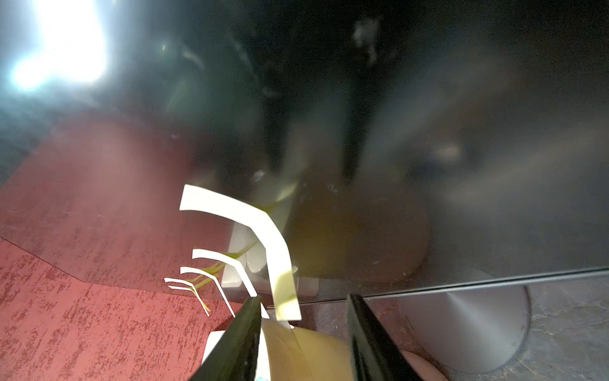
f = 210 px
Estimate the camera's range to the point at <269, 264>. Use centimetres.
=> 9.7cm.
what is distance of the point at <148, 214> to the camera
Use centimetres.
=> 10.7cm.
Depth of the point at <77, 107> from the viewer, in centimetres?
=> 5.5cm.
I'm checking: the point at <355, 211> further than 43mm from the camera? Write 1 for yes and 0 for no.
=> 1
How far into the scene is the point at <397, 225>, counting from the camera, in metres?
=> 0.094m.
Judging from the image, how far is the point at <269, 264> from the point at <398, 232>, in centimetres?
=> 6.1cm.
